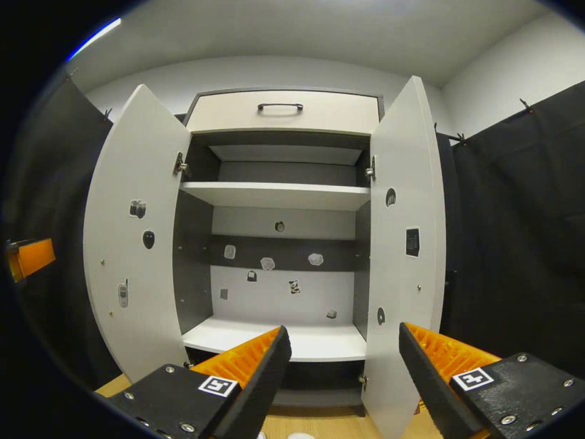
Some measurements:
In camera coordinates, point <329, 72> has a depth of 1.959 meters.
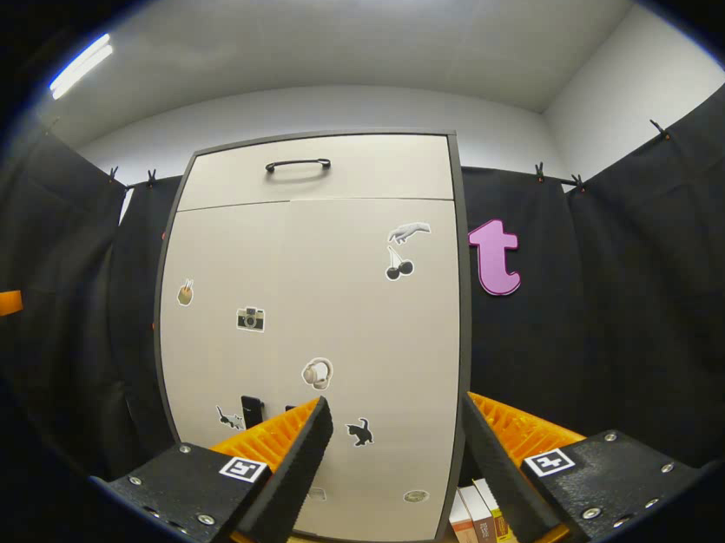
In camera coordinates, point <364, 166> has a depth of 0.477 meters.
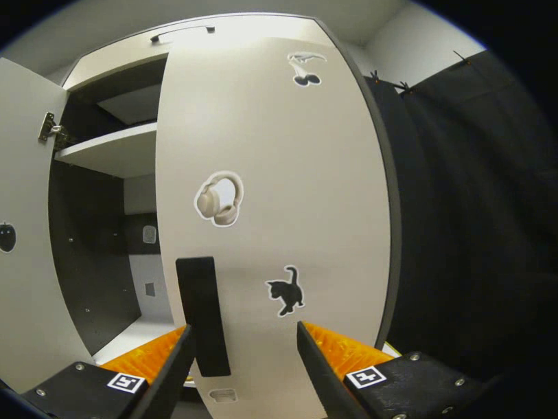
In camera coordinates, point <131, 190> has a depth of 0.508 meters.
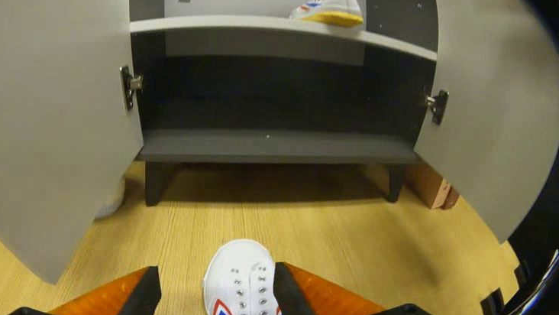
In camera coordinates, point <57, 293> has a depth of 0.165 meters.
